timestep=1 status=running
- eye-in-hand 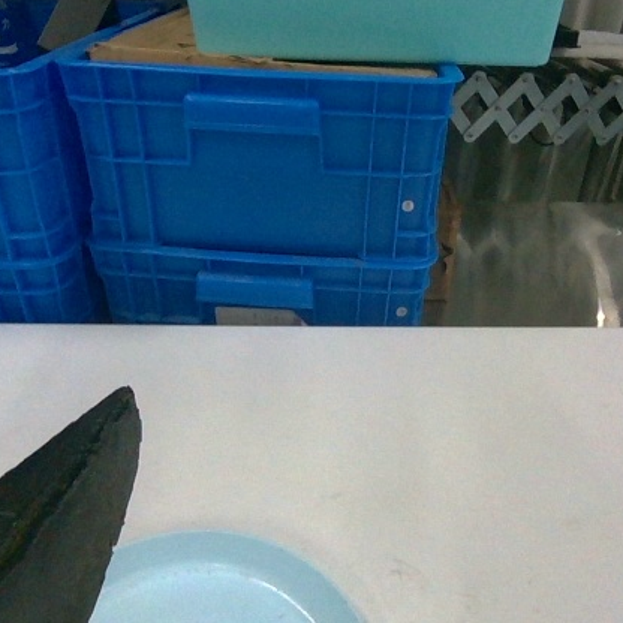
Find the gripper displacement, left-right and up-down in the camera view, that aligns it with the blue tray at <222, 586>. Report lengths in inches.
Left by 2.8 inches and down by 8.9 inches.
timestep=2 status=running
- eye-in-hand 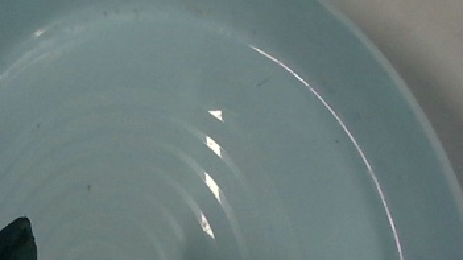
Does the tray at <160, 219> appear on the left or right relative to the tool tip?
Left.
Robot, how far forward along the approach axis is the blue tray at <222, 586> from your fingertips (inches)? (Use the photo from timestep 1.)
4.3 inches.
